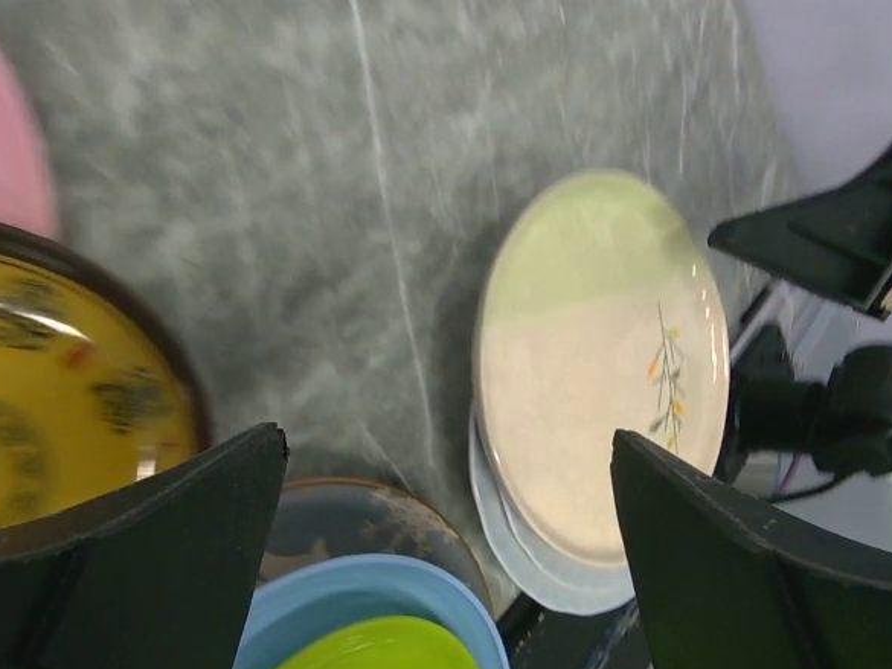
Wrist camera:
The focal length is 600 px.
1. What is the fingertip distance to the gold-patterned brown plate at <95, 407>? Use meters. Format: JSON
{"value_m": 0.127}
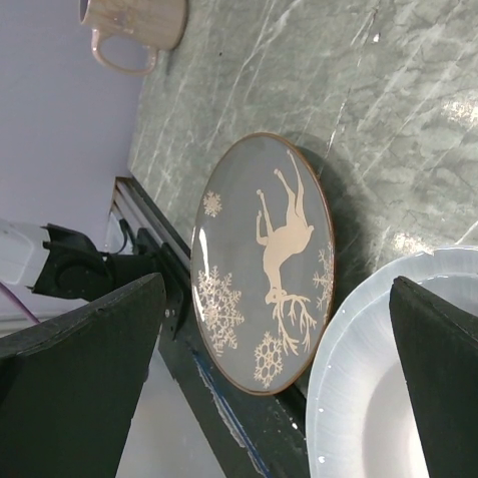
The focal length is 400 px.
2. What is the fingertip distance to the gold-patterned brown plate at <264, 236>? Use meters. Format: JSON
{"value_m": 0.191}
